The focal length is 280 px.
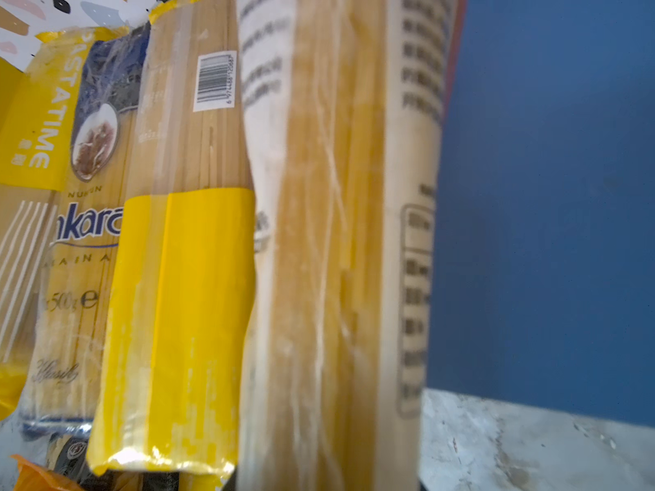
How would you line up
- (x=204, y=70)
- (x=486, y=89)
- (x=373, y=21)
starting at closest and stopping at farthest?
1. (x=373, y=21)
2. (x=486, y=89)
3. (x=204, y=70)

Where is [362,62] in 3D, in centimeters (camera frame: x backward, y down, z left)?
(-6.3, -3.9, -0.8)

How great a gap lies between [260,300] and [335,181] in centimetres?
3.3

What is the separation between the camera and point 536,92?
0.115 metres

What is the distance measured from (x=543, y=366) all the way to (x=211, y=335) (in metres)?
0.133

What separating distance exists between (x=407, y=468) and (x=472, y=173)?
10.3 cm

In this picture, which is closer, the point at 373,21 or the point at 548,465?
the point at 373,21

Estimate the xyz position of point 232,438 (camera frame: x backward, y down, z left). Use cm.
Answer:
(-11.9, 7.8, 4.1)

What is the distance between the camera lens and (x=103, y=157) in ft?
0.583

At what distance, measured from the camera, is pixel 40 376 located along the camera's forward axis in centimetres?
15.0

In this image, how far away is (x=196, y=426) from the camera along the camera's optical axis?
0.390ft

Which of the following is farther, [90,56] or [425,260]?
[90,56]

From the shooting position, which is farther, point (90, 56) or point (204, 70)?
point (90, 56)

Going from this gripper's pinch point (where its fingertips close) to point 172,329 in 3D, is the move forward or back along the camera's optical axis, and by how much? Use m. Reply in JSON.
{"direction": "forward", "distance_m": 0.033}

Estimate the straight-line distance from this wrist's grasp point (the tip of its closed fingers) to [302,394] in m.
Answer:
0.035

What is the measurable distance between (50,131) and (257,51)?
259mm

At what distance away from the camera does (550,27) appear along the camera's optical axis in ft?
0.384

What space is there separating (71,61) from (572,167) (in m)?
0.357

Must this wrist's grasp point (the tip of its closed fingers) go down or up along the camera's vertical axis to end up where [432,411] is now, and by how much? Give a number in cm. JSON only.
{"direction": "down", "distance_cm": 7.9}

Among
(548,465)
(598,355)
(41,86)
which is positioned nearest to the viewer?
(598,355)

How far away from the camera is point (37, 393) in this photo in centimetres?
14.8

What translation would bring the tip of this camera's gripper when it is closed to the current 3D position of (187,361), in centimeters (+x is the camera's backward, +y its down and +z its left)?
(-3.0, 0.0, 6.1)

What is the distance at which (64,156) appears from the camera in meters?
0.214

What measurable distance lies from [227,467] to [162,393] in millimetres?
41

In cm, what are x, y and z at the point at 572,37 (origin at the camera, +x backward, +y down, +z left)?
(-11.3, -8.0, -10.0)

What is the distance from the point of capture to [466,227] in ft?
0.378

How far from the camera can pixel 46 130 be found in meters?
0.218
